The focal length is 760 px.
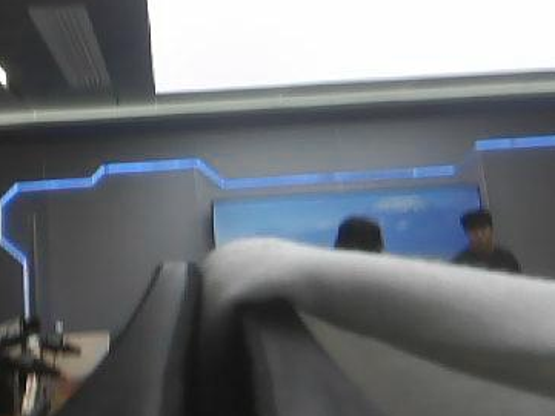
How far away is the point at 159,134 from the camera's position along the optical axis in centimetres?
512.2

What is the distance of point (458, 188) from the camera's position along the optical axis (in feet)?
16.626

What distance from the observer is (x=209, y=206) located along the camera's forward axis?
499.9 centimetres

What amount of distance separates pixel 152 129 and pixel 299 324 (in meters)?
5.129

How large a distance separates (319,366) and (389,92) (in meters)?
4.980

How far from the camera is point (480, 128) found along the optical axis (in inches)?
205.54

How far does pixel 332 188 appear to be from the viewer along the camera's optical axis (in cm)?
505.0

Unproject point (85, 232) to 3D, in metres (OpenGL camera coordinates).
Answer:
(-1.249, -0.163, -4.920)

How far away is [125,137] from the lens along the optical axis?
201.01 inches

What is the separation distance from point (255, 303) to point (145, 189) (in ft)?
16.381

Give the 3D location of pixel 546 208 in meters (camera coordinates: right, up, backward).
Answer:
(1.686, 0.015, -5.030)

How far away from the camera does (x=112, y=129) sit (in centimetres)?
511.4

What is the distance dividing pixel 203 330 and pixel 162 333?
0.044ft

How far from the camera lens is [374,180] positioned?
5074 mm

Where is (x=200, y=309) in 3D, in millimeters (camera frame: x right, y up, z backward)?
(-11, -14, -106)

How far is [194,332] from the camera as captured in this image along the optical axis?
10.0 cm
